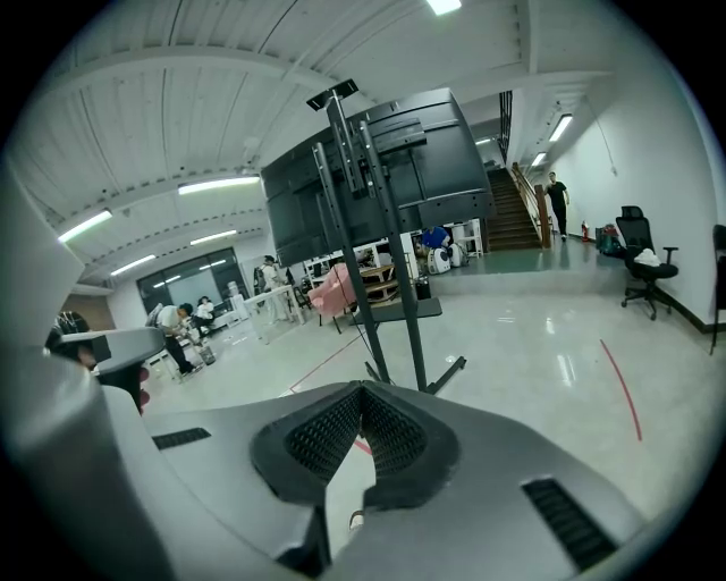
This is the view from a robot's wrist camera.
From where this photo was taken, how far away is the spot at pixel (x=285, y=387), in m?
approximately 1.46 m
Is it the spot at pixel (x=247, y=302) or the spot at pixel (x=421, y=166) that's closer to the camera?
the spot at pixel (x=421, y=166)
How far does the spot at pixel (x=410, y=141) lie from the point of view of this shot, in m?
approximately 0.54 m
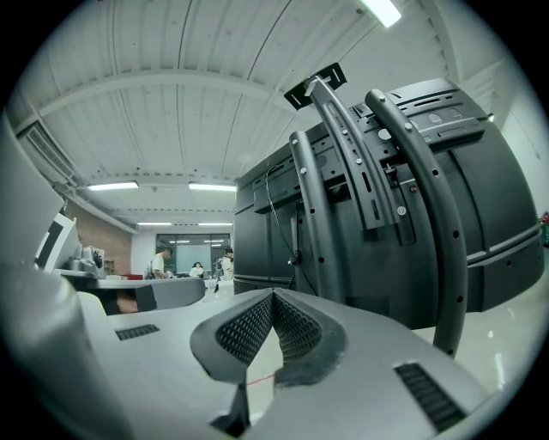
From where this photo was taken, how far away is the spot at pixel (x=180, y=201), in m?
approximately 3.25 m
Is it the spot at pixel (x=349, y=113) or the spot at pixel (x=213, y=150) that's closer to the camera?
the spot at pixel (x=349, y=113)
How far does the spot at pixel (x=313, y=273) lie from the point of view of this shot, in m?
approximately 0.32 m
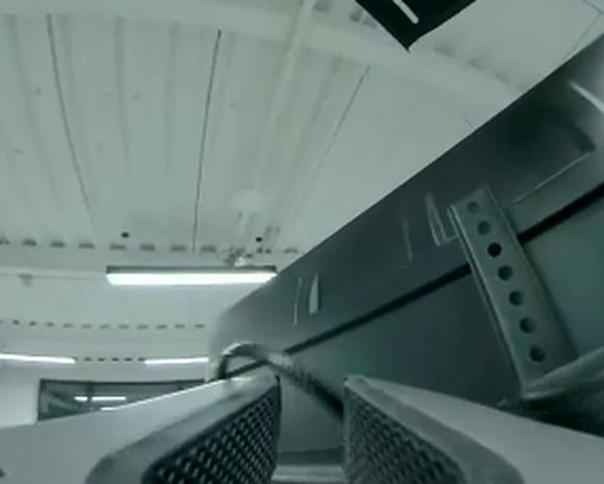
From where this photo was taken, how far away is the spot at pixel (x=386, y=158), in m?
approximately 2.07 m
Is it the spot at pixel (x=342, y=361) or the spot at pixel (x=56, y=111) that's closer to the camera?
the spot at pixel (x=342, y=361)
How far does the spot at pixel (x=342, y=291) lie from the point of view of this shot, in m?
approximately 0.32 m
